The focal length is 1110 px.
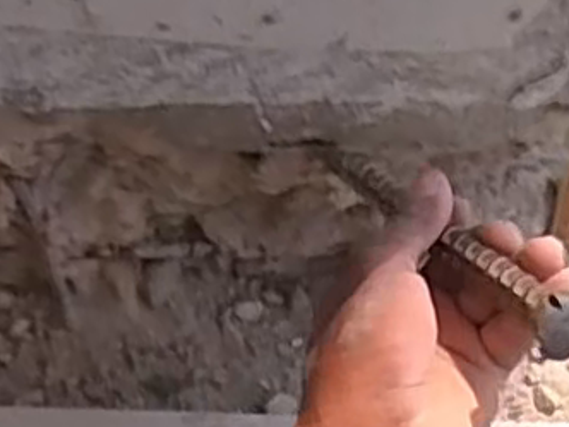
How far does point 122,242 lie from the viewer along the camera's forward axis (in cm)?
67.9

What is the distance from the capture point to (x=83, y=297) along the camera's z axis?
27.86 inches

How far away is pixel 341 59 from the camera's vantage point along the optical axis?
19.79 inches

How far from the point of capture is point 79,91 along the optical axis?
1.756 ft

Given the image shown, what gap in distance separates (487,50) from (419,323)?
0.152m

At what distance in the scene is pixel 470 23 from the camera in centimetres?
47.8

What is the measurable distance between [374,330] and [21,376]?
38.6cm

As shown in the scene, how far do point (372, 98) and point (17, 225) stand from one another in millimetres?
239

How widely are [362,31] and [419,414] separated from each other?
177 millimetres

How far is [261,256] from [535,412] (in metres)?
0.201

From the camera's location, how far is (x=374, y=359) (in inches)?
15.42

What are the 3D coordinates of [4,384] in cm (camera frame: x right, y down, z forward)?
(-17.2, 10.6, 72.3)

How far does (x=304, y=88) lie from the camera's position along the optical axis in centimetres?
52.2

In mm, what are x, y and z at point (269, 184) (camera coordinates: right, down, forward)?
(-7, -15, 585)

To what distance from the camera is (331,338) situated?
15.62 inches

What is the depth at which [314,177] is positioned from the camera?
0.575m

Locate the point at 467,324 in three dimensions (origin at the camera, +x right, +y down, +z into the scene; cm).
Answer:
(7.2, 4.4, 43.4)
